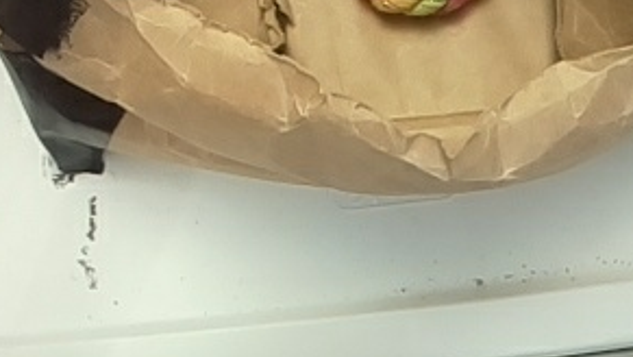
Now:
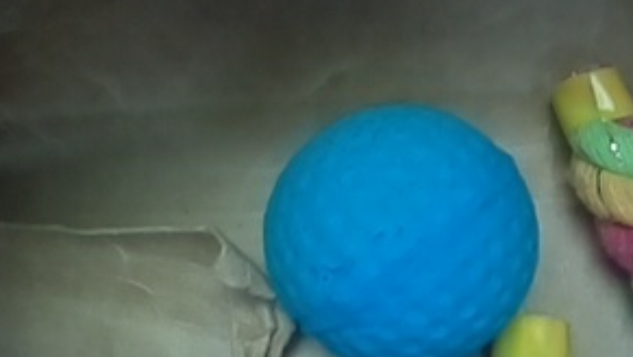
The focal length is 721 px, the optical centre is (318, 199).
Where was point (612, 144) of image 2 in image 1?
out of view
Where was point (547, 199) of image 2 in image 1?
out of view
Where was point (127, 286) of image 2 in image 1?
out of view
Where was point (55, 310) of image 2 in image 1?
out of view
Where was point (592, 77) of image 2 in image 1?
out of view
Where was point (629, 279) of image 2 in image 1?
out of view
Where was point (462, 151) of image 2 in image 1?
out of view
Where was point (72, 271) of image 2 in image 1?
out of view
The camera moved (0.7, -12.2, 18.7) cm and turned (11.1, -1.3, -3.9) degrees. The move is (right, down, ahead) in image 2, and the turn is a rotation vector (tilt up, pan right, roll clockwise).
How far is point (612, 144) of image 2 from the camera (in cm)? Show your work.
Match in image 1: out of view, so can't triangulate
Depth by eye ≈ 11.8 cm
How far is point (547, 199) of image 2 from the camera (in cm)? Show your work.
Match in image 1: out of view, so can't triangulate
Depth by eye ≈ 13.0 cm
